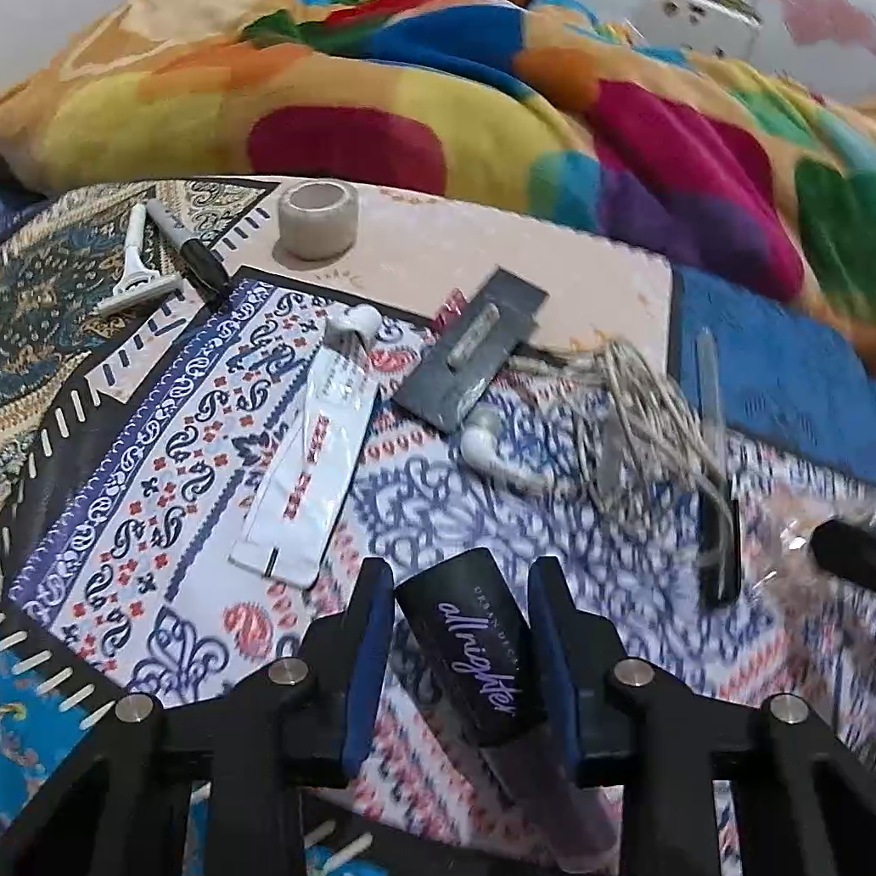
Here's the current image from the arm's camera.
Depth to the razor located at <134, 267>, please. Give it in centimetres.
Roughly 18.7cm.
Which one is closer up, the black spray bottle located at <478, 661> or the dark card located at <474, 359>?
That's the black spray bottle.
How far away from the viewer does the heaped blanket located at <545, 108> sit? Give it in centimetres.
Roughly 29.1cm.
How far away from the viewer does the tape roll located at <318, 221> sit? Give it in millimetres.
Its depth is about 200mm.
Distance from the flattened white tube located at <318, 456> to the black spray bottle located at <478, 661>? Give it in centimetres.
It's about 8.3cm.
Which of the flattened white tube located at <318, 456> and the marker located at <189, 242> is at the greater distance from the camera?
That would be the marker.
